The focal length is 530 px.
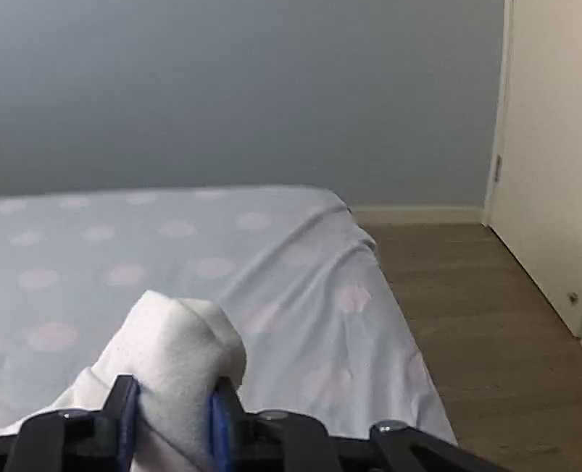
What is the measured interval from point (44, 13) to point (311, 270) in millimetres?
1383

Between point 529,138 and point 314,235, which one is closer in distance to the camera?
point 314,235

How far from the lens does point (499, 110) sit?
1928 mm

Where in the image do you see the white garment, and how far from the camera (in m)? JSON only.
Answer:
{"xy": [185, 351], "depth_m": 0.123}

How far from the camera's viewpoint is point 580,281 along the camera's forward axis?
58.99 inches

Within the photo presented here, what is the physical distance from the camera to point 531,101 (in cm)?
169.2

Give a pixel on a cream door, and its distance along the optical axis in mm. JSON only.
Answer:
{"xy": [569, 98], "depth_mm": 1470}

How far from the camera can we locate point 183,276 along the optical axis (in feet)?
2.900

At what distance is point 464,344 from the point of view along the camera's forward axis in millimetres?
1494

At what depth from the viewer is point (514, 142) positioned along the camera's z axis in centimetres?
185.1

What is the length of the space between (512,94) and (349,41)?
2.032 ft

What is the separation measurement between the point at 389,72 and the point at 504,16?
50.6 cm

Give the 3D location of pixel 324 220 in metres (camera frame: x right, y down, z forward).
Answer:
(0.067, -0.031, 1.082)

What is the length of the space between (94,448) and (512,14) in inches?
78.90

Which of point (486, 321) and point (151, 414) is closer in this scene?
point (151, 414)

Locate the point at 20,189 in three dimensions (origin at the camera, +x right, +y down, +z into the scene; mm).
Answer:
(-1016, -187, 1879)

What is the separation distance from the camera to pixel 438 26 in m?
1.788

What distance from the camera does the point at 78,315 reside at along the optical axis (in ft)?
2.533
